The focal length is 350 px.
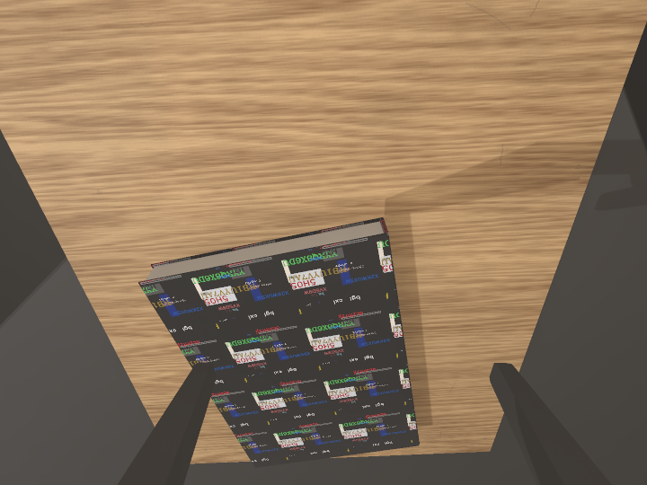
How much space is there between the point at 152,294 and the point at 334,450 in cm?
22.0

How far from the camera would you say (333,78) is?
0.177 m

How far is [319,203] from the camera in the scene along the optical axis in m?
0.213

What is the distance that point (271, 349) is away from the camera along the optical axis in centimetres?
25.0

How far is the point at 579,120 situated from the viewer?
190 mm

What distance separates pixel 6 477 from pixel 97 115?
0.436 m

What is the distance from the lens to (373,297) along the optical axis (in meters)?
0.227

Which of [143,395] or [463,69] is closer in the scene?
[463,69]

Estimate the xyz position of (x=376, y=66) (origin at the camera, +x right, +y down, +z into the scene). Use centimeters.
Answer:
(2.6, -8.7, 17.5)

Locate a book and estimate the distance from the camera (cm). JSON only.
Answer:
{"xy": [296, 341], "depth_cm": 24.6}

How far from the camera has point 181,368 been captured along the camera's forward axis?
28.9 cm

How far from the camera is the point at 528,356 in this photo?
29.0cm

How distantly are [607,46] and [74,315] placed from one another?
0.367 meters

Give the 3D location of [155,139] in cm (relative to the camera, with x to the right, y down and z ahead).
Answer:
(-9.1, -5.6, 19.2)

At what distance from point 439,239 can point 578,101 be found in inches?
4.03

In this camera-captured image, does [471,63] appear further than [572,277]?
No

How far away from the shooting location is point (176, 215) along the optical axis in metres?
0.216

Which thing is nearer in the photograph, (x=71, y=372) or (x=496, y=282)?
(x=496, y=282)
